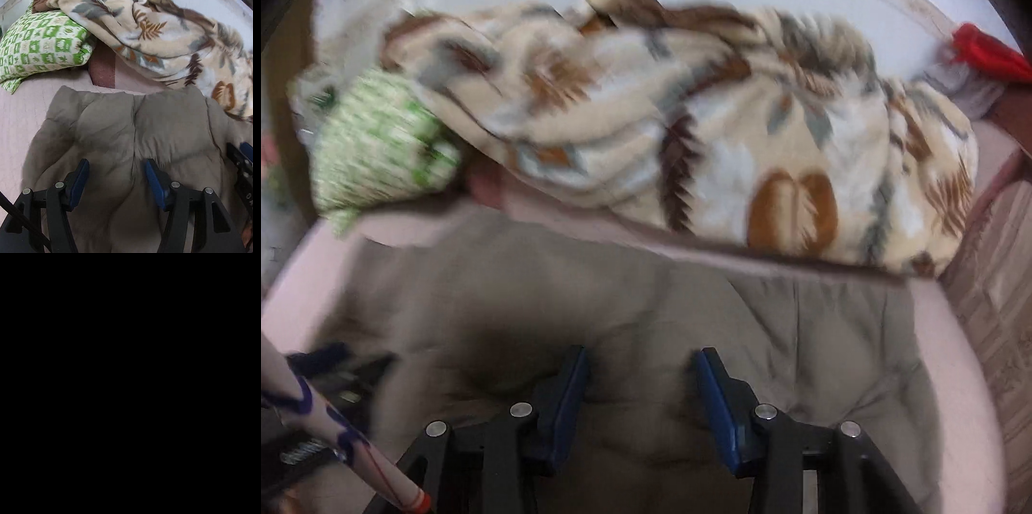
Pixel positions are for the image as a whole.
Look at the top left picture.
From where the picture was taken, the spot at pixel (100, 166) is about 4.3 inches away.
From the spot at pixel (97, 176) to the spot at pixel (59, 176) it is 1.8 inches.
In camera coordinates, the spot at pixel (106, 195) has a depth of 3.6 inches.
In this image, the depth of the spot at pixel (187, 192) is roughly 2.4 inches.
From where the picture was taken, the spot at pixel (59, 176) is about 4.2 inches away.
